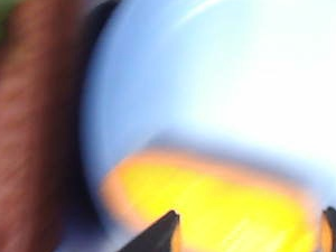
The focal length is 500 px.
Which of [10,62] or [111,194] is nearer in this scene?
[111,194]

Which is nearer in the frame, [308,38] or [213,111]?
[308,38]

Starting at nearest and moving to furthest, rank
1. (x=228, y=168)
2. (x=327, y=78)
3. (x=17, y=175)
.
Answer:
(x=327, y=78)
(x=228, y=168)
(x=17, y=175)

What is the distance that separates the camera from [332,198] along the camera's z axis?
0.844 feet

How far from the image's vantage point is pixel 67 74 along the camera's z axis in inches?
14.49

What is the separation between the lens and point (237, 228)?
244mm

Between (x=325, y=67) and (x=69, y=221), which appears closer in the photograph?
(x=325, y=67)

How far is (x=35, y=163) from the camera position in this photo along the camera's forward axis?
0.330m

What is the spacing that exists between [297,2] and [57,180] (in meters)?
0.203

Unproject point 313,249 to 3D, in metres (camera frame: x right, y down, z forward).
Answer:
(0.070, 0.060, 0.240)

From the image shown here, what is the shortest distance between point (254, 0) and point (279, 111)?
66mm

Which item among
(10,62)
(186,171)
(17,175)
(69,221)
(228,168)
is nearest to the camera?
(186,171)

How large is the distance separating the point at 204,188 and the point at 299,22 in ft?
0.339

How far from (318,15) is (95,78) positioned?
0.145 meters

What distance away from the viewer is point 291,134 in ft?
0.896

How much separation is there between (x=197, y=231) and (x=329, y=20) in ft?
0.424

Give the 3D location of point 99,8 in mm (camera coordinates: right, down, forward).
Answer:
(-48, -84, 368)

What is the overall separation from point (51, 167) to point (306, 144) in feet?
0.575

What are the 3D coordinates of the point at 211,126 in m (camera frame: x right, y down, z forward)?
(0.027, 0.001, 0.307)

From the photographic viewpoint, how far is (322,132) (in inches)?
10.27

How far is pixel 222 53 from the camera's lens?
301 millimetres

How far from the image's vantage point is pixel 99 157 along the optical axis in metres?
0.327

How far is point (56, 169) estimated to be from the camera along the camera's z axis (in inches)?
14.24
